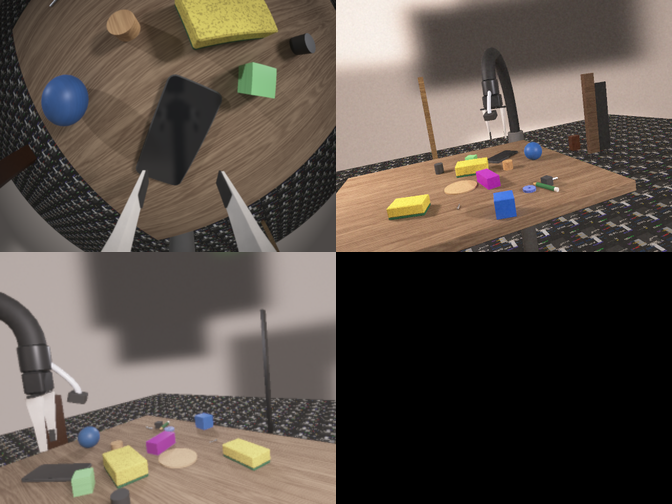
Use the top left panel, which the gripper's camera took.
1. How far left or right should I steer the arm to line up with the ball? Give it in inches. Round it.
5 inches to the left
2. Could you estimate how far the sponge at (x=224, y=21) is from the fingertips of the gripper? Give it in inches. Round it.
6 inches
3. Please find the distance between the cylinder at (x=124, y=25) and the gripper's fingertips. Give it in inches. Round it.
7 inches
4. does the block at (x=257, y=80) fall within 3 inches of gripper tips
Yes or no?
no
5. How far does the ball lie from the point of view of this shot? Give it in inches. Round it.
5 inches
